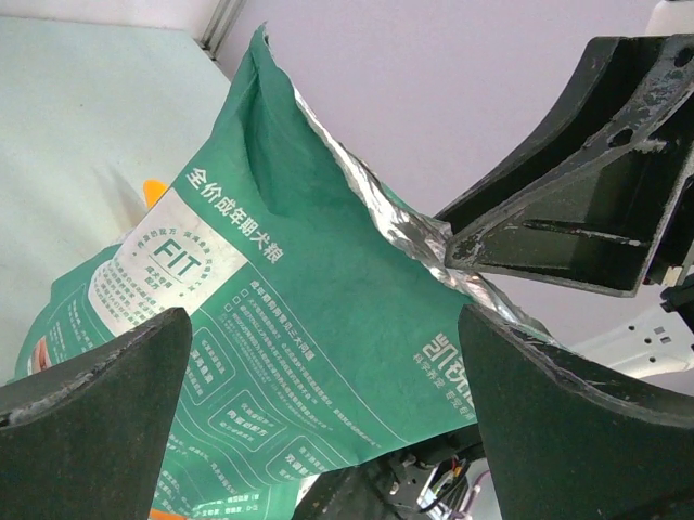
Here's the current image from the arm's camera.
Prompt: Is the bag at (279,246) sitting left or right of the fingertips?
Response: left

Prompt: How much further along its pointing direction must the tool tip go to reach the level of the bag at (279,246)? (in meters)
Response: 0.060

